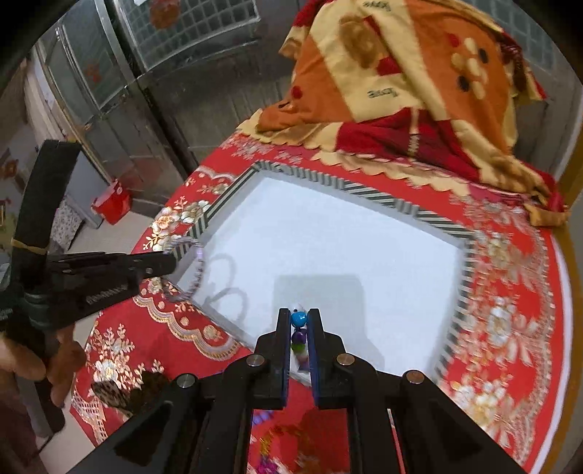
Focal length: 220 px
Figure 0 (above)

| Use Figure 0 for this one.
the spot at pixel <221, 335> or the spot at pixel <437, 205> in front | the spot at pixel <221, 335> |
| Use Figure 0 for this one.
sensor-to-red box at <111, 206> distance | 170.8cm |
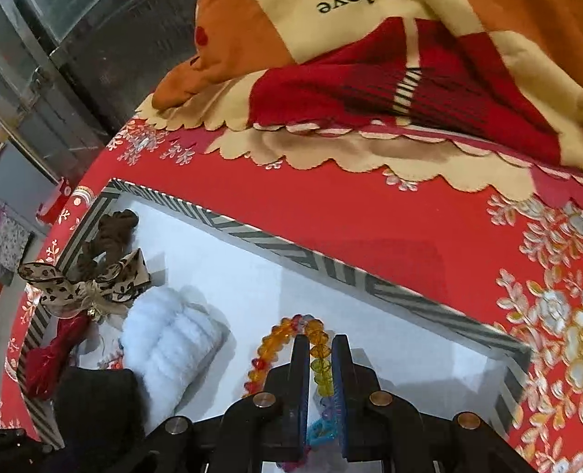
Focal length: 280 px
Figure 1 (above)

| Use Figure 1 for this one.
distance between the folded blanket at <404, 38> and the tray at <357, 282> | 23.7cm |
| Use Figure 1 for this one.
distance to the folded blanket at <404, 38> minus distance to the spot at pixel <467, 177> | 3.6cm |
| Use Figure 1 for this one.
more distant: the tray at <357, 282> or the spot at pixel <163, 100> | the spot at pixel <163, 100> |
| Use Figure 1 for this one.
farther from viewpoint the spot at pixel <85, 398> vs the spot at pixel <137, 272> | the spot at pixel <137, 272> |
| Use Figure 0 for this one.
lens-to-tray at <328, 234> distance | 27.8cm |
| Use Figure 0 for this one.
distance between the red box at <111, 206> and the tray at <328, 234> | 244.8cm |
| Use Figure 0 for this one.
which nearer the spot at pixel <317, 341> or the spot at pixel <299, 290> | the spot at pixel <317, 341> |
